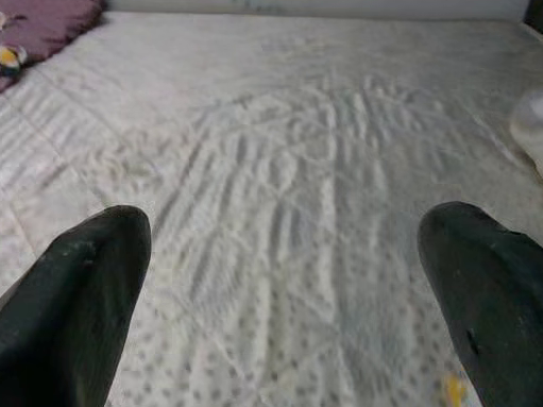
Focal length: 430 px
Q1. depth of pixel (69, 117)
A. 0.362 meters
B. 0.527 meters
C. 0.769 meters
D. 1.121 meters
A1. C. 0.769 meters

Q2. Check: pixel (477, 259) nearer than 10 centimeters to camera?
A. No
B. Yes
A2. B. Yes

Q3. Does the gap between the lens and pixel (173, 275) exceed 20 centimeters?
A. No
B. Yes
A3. B. Yes

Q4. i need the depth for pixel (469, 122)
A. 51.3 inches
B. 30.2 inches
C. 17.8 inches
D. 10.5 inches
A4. B. 30.2 inches

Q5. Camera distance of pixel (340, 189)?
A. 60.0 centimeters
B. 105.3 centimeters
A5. A. 60.0 centimeters

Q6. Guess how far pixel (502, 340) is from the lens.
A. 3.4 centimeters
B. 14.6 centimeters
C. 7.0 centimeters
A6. C. 7.0 centimeters

